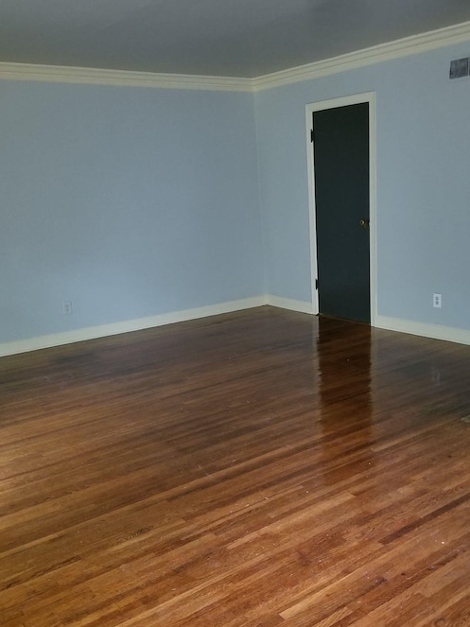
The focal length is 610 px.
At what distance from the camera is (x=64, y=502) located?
2.91m

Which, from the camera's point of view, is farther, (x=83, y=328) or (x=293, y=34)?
(x=83, y=328)

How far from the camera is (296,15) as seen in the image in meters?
4.13

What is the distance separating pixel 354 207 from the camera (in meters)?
5.91

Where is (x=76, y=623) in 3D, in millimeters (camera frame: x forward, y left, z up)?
(2065, 552, -1076)

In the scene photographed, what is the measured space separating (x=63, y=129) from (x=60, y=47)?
1036 mm

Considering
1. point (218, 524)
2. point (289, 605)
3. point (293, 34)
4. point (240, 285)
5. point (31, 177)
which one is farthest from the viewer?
point (240, 285)

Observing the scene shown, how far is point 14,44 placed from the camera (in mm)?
4589

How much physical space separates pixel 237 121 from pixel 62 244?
2384 mm

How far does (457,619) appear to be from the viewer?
194 cm

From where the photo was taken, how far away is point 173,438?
356 centimetres

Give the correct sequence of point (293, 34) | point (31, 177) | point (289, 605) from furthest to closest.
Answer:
1. point (31, 177)
2. point (293, 34)
3. point (289, 605)

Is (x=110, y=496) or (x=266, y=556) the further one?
(x=110, y=496)

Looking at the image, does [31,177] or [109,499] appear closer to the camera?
[109,499]

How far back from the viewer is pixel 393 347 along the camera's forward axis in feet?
16.8

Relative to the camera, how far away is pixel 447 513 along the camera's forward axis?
8.40ft

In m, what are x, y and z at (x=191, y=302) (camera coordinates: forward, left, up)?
(6.66, 0.47, 0.12)

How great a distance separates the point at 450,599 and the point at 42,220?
15.7ft

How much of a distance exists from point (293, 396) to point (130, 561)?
1914 millimetres

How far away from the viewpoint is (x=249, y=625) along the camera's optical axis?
199 centimetres

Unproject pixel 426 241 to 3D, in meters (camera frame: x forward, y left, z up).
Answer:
(5.26, -1.65, 0.62)

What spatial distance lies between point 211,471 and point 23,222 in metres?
3.45

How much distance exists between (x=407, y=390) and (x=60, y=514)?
7.83 feet
